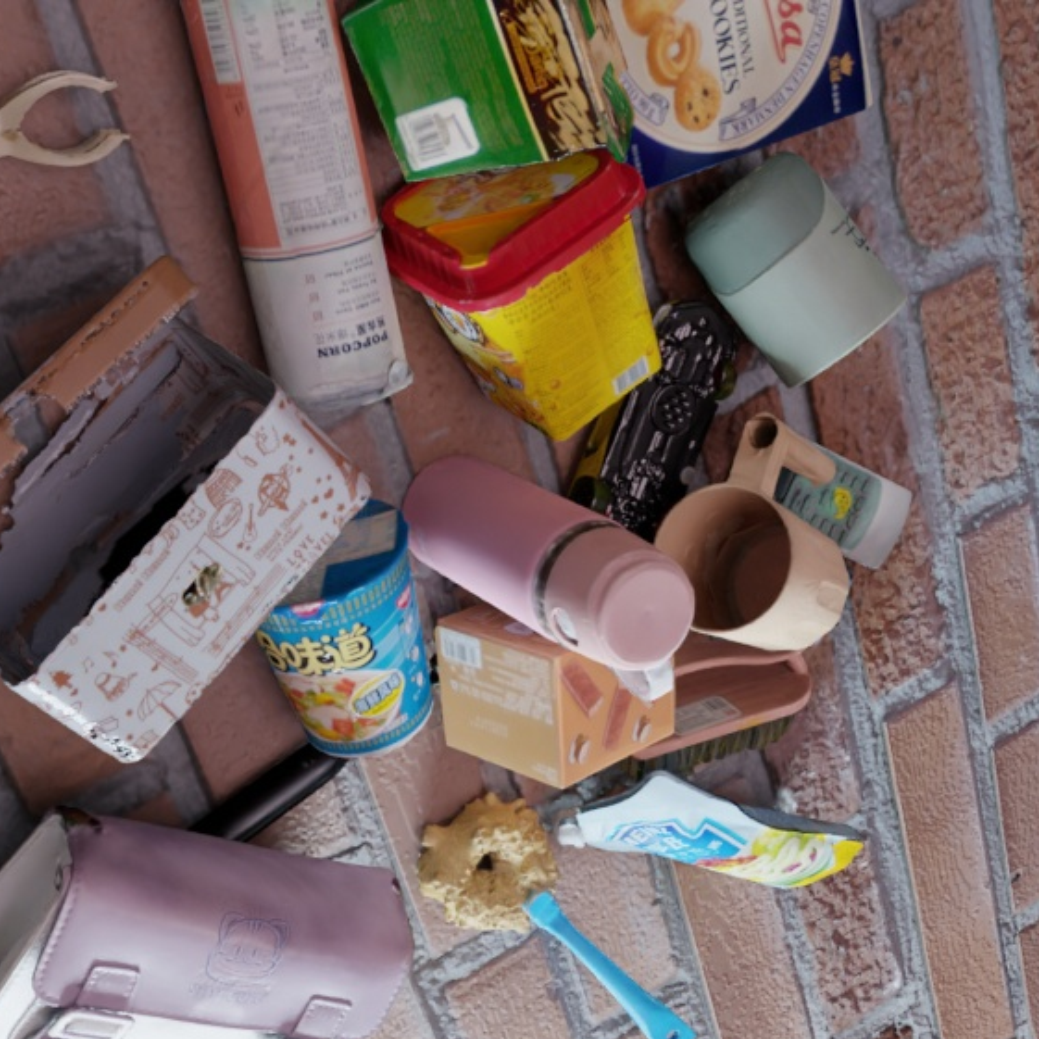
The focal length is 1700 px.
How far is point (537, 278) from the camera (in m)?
0.802
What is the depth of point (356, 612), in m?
0.827
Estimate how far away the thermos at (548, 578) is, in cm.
85.9
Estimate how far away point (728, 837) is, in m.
1.021
